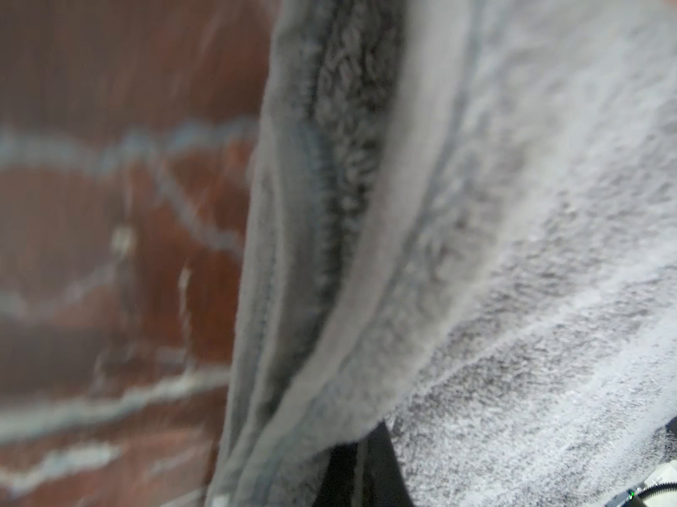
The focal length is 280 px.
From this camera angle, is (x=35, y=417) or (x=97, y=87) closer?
(x=97, y=87)

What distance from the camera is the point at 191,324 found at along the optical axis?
0.072m

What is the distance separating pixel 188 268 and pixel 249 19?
4.7 cm

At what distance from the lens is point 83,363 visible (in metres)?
0.068

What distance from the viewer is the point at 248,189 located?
2.46 inches

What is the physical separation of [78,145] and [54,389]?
51 mm

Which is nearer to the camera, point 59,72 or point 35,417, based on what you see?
point 59,72

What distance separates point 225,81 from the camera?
0.054 m

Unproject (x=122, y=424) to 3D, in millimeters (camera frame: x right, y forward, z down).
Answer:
(-54, 78, 40)

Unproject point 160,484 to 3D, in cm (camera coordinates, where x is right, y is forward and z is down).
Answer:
(-5.2, 9.0, 6.4)

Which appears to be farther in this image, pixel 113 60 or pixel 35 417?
pixel 35 417

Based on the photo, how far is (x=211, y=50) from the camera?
51mm

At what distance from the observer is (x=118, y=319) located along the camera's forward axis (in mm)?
66

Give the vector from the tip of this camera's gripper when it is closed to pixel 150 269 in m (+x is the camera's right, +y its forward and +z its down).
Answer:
(-0.047, -0.030, -0.047)

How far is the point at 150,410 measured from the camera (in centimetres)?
7.8

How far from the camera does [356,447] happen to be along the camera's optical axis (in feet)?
0.234

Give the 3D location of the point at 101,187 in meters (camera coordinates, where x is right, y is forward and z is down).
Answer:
(-0.042, 0.055, -0.011)

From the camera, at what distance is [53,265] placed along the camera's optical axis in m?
0.059

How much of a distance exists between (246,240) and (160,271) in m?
0.019

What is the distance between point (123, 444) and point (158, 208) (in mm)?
62

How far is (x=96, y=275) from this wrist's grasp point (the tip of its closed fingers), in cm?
7.9

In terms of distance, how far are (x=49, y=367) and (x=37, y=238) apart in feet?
0.092
